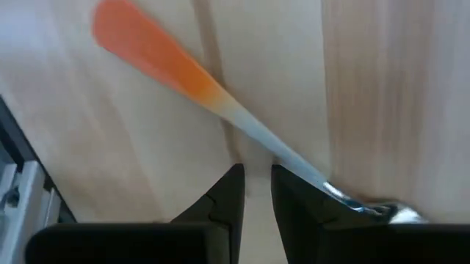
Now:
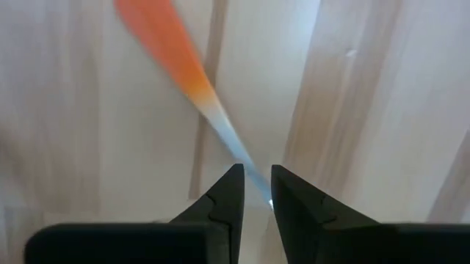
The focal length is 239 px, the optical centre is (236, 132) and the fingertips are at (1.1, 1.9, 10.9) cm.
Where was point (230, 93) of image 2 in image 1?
[247, 87]
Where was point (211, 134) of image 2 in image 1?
[239, 132]
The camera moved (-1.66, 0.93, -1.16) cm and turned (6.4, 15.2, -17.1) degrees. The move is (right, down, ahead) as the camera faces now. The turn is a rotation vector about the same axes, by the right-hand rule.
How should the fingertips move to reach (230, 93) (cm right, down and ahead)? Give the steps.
In image 1: (247, 87)
Lens distortion: small
Without the rotation = (247, 87) rotated by (-6.4, -15.2, 17.1) degrees = (193, 109)
Disparity in x = 193 - 230 = -37 px
Pixels from centre = 193 - 236 = -43 px
Depth = (focal length × move right - pixels from centre × move ahead) / disparity = (239 × (-1.66) - (-43) × (-1.16)) / (-37) = (-396.74 - 49.88) / (-37) = -446.62 / (-37) = 12.1 cm
Right of the camera = (x - centre x) × depth / focal length = (230 - 236) × 12.1 / 239 = -0.3 cm
Down from the camera = (y - centre y) × depth / focal length = (93 - 132) × 12.1 / 239 = -2.0 cm
From the fingertips = (right, down, depth) - fingertips = (-0.3, -2.0, 12.1) - (1.1, 1.9, 10.9) = (-1.4, -3.9, 1.2) cm
If I closed now, would that point be between the fingertips? no
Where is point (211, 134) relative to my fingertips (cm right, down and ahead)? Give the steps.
In image 1: (239, 132)
Lens distortion: small
Without the rotation = (239, 132) rotated by (-6.4, -15.2, 17.1) degrees = (171, 150)
Disparity in x = 171 - 211 = -40 px
Pixels from centre = 171 - 236 = -65 px
Depth = (focal length × move right - pixels from centre × move ahead) / disparity = (239 × (-1.66) - (-65) × (-1.16)) / (-40) = (-396.74 - 75.4) / (-40) = -472.14 / (-40) = 11.8 cm
Right of the camera = (x - centre x) × depth / focal length = (211 - 236) × 11.8 / 239 = -1.2 cm
Down from the camera = (y - centre y) × depth / focal length = (134 - 132) × 11.8 / 239 = 0.1 cm
From the fingertips = (right, down, depth) - fingertips = (-1.2, 0.1, 11.8) - (1.1, 1.9, 10.9) = (-2.3, -1.8, 0.9) cm
If I closed now, would that point be between the fingertips? maybe
